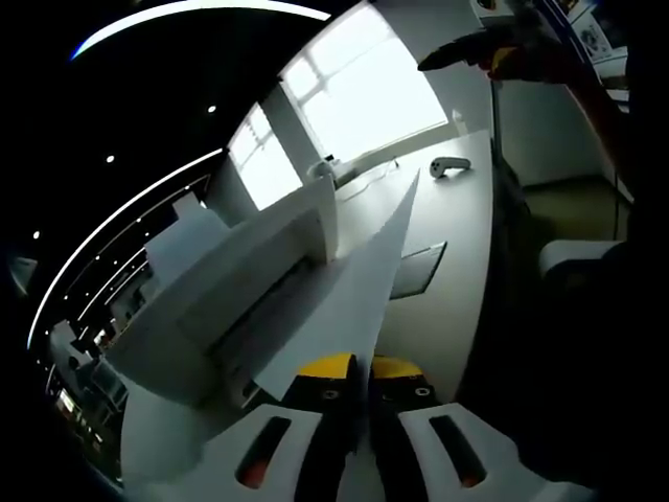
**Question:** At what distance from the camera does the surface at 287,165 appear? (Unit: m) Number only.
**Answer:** 3.16

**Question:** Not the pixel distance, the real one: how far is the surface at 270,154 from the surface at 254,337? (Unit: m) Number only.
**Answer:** 3.61

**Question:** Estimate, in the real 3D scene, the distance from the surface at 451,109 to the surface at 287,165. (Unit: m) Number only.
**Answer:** 2.48

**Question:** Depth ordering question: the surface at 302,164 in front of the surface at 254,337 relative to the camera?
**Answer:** no

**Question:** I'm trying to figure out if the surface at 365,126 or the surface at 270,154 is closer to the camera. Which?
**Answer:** surface at 365,126

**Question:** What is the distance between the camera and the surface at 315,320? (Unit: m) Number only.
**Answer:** 0.23

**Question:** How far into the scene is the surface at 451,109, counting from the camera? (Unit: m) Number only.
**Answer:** 1.59

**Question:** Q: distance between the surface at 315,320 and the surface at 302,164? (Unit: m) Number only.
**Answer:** 3.16

